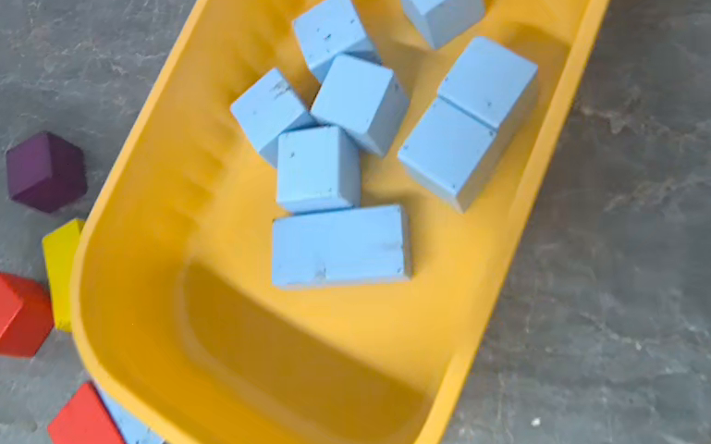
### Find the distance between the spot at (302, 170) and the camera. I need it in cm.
27.2

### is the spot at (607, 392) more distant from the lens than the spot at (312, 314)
No.

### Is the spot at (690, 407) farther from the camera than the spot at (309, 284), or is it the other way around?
spot at (309, 284)

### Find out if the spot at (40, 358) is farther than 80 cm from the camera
No.

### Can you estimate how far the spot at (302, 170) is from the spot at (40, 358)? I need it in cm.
17.9

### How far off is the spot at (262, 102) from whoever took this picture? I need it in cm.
28.9

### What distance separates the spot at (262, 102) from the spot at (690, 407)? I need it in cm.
20.6

